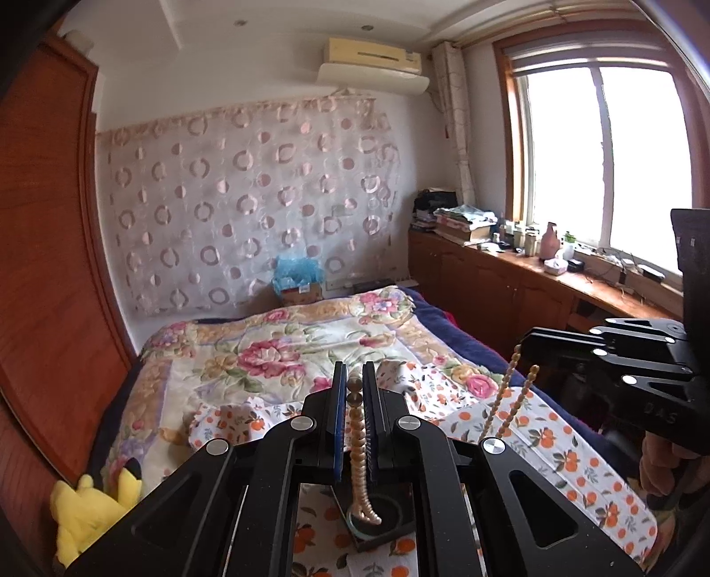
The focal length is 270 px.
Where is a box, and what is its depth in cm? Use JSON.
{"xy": [309, 293], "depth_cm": 190.0}
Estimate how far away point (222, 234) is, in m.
1.749
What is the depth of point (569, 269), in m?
1.189
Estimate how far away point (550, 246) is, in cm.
125.6
